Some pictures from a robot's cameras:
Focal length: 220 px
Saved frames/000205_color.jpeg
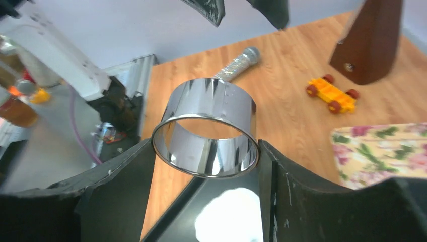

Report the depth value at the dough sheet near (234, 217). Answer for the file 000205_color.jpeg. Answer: around 0.396 metres
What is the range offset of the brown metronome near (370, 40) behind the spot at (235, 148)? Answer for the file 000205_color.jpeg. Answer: around 0.254 metres
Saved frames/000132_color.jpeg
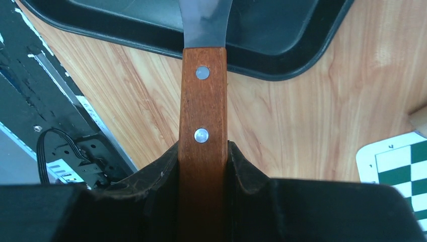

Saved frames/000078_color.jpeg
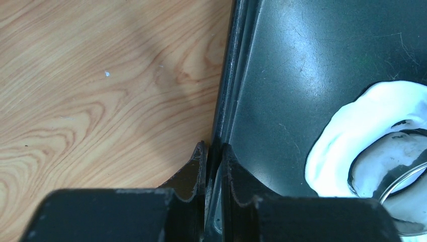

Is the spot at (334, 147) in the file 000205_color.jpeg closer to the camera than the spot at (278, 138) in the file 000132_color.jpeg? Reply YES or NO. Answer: NO
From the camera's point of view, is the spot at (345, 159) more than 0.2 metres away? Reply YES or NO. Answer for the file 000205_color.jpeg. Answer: YES
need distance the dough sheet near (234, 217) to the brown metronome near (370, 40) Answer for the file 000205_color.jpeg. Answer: around 0.428 metres
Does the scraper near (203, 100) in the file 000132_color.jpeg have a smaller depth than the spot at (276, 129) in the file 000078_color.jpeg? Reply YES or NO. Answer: YES
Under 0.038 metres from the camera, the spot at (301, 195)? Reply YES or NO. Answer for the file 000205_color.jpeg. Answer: NO
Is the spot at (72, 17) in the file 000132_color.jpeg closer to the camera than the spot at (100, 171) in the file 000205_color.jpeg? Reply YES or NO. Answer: NO
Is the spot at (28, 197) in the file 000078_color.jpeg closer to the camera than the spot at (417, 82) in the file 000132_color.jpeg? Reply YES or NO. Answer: YES
